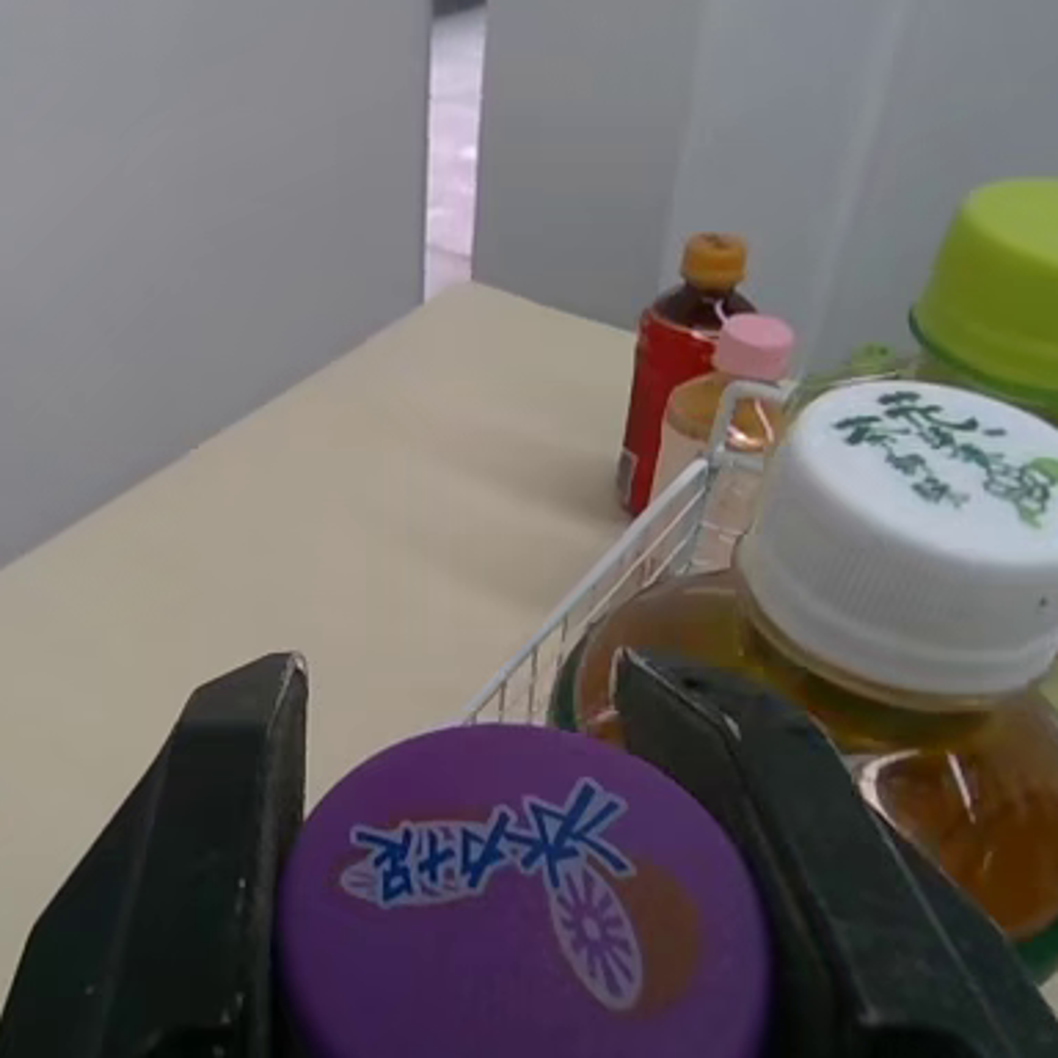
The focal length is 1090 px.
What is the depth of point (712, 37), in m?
0.769
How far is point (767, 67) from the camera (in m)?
0.844
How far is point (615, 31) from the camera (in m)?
0.801
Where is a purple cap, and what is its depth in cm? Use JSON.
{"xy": [522, 938], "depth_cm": 6.4}
